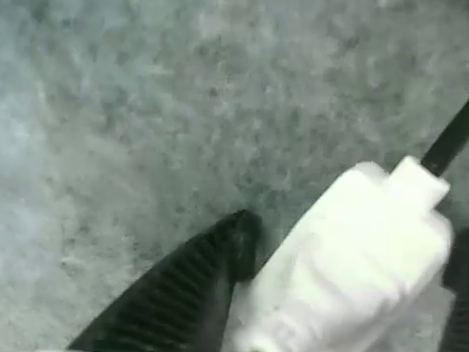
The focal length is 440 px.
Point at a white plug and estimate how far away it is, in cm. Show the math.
Position in the image: (362, 252)
Edge pixels: (294, 228), (393, 318)
Size in pixels = √((393 − 294)² + (318 − 228)²) = 134 px
Physical size ≈ 2.9 cm
Distance from the camera = focal length × physical size ÷ size in pixels = 440 × 2.9 ÷ 134 = 9.5 cm
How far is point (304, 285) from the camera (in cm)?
9.6
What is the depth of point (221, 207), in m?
0.120
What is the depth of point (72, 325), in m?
0.139
